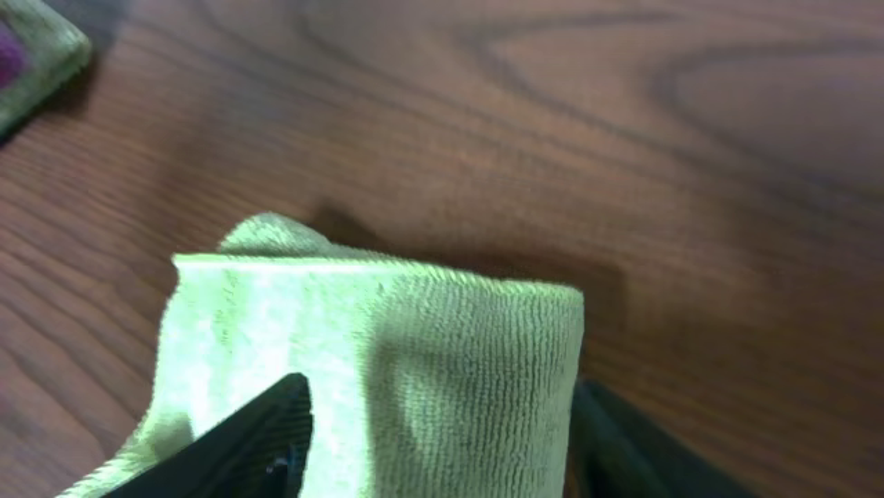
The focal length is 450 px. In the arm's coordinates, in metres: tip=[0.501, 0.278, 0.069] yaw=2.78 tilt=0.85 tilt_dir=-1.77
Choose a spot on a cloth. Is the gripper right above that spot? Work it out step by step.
Cloth: at (434, 347)
Where the gripper would land: (452, 416)
Error right in the image ~ -0.004 m
Error up in the image ~ 0.017 m
Image right, in the arm's axes = (cos(yaw), sin(yaw)) = (cos(2.78), sin(2.78)) = (-0.935, 0.354)
Image up, in the arm's axes = (-sin(yaw), cos(yaw)) = (-0.354, -0.935)
Move = error right * image right + error up * image up = -0.004 * (-0.935, 0.354) + 0.017 * (-0.354, -0.935) = (-0.002, -0.017) m
Goal = tip + move = (0.501, 0.278) + (-0.002, -0.017) = (0.499, 0.261) m
Distance to move = sqrt((-0.002)**2 + (-0.017)**2) = 0.017 m
Lined up (within 0.02 m)? 0.017 < 0.02, so yes
